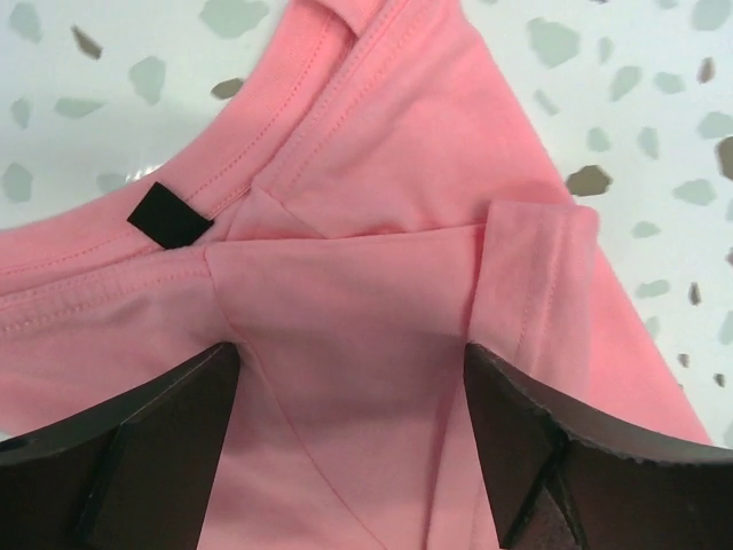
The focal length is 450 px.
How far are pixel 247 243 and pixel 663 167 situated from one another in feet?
0.50

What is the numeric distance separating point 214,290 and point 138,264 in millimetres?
26

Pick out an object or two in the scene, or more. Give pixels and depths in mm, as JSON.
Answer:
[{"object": "dark neck tag", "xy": [170, 213], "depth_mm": 142}]

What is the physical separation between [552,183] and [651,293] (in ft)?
0.20

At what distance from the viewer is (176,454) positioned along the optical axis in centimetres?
10.0

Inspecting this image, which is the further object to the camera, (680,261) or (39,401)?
(680,261)

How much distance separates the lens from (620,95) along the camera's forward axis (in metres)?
0.16

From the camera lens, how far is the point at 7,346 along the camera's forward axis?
139 mm

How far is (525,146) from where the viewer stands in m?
0.15

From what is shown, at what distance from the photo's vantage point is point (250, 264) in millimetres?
144

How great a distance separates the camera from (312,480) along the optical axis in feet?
0.52

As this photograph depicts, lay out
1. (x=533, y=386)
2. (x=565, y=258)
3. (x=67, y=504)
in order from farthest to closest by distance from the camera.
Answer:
1. (x=565, y=258)
2. (x=533, y=386)
3. (x=67, y=504)

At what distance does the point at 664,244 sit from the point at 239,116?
16.1 centimetres

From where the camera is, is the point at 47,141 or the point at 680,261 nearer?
the point at 47,141

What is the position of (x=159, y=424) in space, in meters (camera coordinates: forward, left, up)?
(0.092, 0.045, -0.030)

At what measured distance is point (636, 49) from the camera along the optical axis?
0.511 ft

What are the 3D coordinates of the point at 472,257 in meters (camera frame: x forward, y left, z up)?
(0.155, -0.034, 0.007)

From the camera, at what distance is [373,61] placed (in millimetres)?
144
